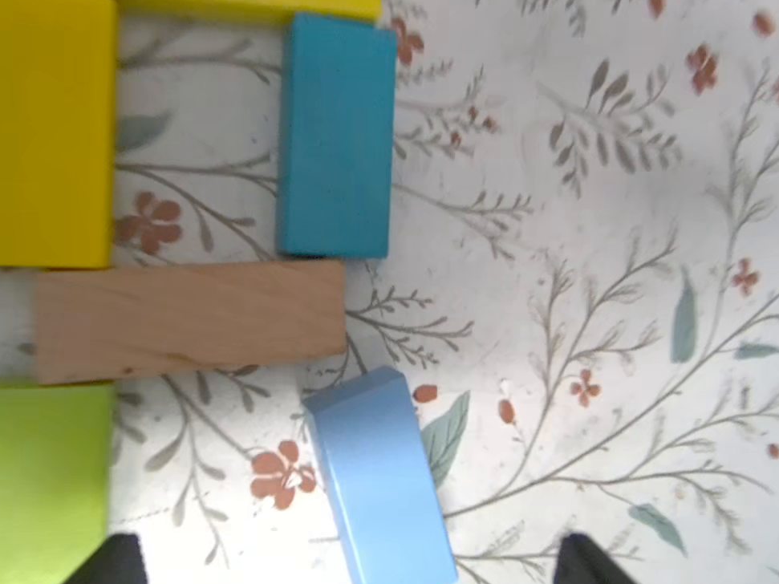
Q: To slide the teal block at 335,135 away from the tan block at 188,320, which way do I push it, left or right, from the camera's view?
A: right
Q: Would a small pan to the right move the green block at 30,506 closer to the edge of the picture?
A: yes
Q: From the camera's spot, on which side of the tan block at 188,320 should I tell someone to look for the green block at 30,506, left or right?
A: left
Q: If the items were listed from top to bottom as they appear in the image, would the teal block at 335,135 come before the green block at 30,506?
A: yes
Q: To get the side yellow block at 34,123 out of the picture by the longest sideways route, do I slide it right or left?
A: right
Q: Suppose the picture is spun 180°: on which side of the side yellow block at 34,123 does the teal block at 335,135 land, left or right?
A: left
